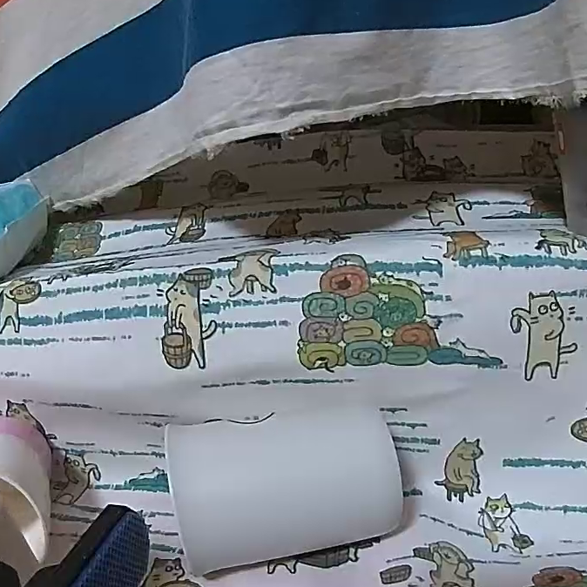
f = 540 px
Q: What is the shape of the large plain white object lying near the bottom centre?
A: A cylinder
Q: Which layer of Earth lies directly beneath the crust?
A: The mantle
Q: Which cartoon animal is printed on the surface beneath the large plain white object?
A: Cat
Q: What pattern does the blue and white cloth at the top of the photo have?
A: Stripes
Q: the depth at the item at pixel (283, 489)?
A: 9.4 in.
Q: How wide is the item at pixel (283, 489) where the fingers would close on it?
A: 3.0 in.
